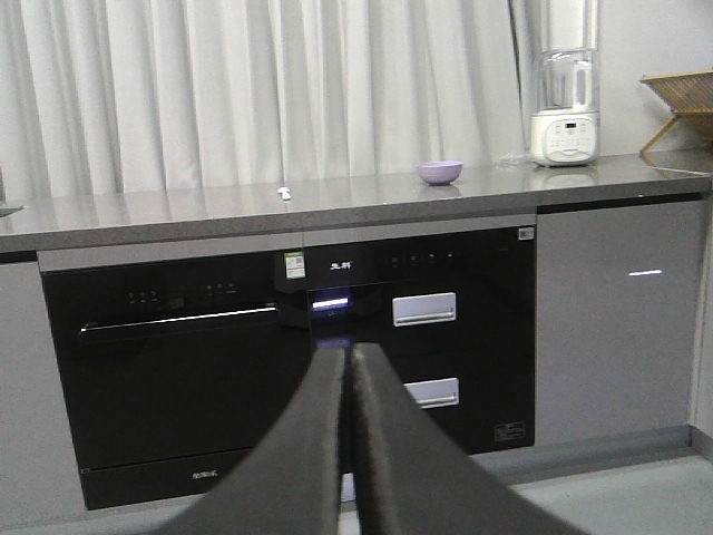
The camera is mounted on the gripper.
Depth ordering question: the lavender bowl at (440, 172) in front of the white blender at (565, 94) relative to the camera? Yes or no? yes
What's the distance from my viewpoint to the small pale spoon at (286, 193)? It's roughly 1.53 m from the lens.
How far is pixel (433, 322) from where the picture was taken? It's 1.41 m away.
What distance separates pixel (121, 405) from the camera? It's roughly 1.31 m from the lens.
Work out which of pixel (263, 191) and pixel (664, 232) is closer to the camera. Pixel (664, 232) is closer to the camera.
Depth estimate for pixel (631, 476), please. I'd say 1.55 m.
